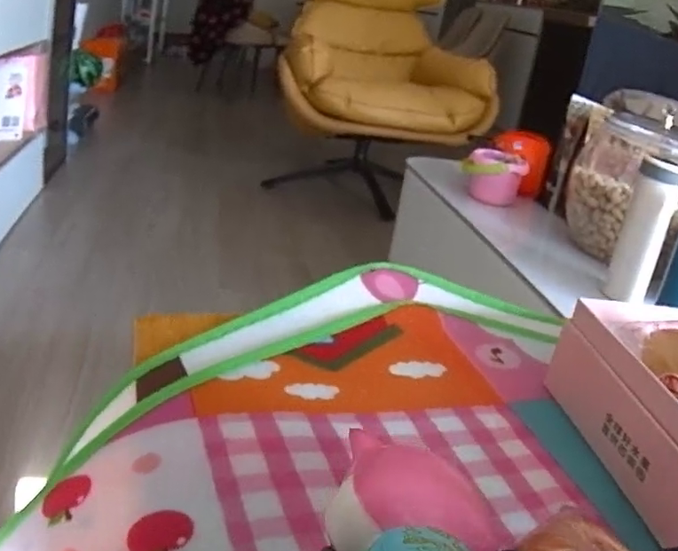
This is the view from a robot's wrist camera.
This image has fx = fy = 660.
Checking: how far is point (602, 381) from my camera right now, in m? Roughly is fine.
Estimated at 0.36 m.
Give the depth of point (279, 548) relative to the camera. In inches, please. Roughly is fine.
Point (279, 548) sits about 10 in away.
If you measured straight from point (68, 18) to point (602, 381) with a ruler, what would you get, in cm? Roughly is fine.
~253 cm
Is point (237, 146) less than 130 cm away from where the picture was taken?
no
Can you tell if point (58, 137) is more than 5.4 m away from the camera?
no
